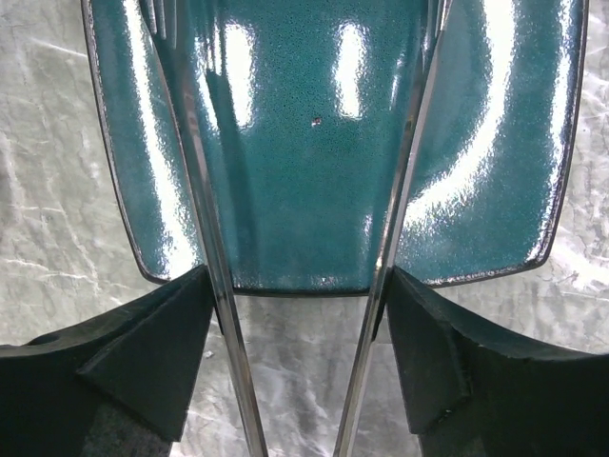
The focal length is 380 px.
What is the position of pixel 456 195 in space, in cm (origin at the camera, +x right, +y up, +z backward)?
(5.8, 1.2, -15.0)

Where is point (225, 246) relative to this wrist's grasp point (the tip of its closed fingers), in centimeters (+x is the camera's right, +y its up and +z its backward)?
(-3.1, 1.0, -0.9)

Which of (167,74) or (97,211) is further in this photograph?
(97,211)

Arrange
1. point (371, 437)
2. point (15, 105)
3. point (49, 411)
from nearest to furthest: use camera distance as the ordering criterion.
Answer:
point (49, 411)
point (15, 105)
point (371, 437)

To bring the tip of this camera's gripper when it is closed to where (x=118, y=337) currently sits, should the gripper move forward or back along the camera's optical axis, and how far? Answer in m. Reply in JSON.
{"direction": "back", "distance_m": 0.070}

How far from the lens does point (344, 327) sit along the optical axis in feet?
0.607

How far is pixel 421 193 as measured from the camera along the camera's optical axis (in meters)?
0.152

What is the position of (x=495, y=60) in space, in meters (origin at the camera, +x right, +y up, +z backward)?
(0.070, 0.063, -0.140)

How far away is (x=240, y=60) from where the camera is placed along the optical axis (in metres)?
0.148

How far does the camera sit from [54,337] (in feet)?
0.257

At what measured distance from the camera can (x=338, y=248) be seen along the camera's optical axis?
0.159 meters

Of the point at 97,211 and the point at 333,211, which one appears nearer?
the point at 333,211

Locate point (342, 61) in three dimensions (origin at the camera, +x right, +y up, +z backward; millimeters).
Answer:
(12, 65, -147)

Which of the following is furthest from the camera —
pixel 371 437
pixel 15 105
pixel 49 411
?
pixel 371 437

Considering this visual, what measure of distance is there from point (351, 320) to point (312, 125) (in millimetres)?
95

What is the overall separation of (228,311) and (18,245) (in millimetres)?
111

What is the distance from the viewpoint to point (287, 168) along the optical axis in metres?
0.155

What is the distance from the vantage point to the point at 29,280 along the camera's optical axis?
18.6cm

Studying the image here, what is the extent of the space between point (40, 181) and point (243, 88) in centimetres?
11.0

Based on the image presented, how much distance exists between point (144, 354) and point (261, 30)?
4.83 inches

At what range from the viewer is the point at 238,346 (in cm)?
18.6

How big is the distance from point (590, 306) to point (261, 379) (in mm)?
166

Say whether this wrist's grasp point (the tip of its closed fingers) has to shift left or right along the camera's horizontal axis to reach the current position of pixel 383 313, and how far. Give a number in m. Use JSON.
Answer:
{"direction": "right", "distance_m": 0.040}

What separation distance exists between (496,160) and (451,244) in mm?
37

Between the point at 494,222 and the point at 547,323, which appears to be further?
the point at 547,323

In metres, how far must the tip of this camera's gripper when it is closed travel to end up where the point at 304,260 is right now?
0.011

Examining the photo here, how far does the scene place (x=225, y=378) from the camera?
7.60 inches
